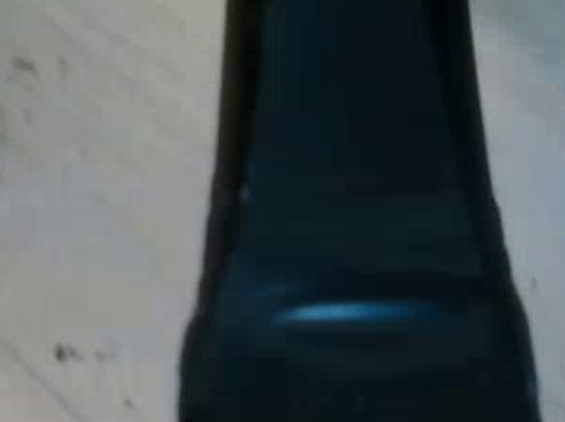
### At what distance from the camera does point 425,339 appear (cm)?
8.3

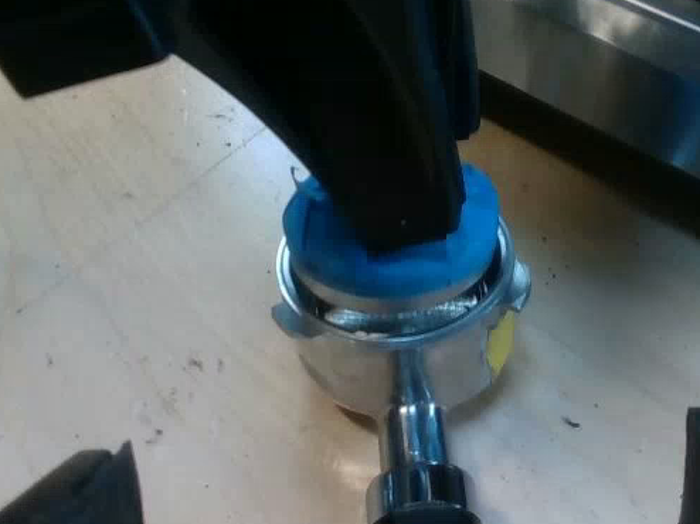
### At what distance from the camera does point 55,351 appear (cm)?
25.3

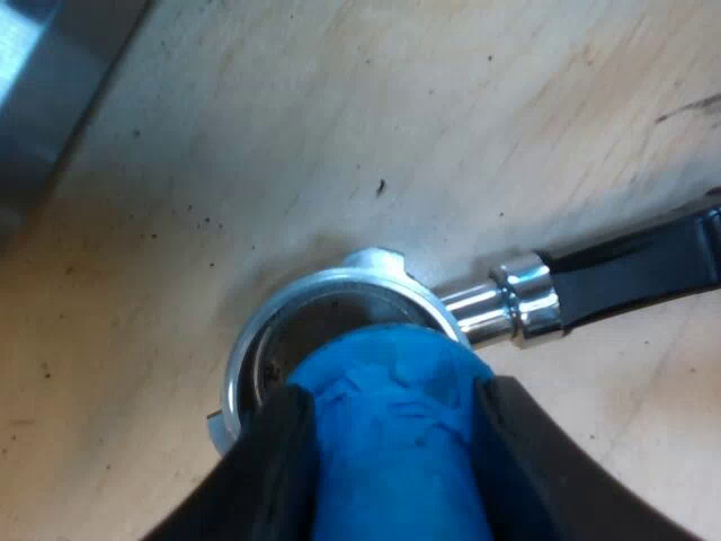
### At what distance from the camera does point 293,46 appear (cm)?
19.7

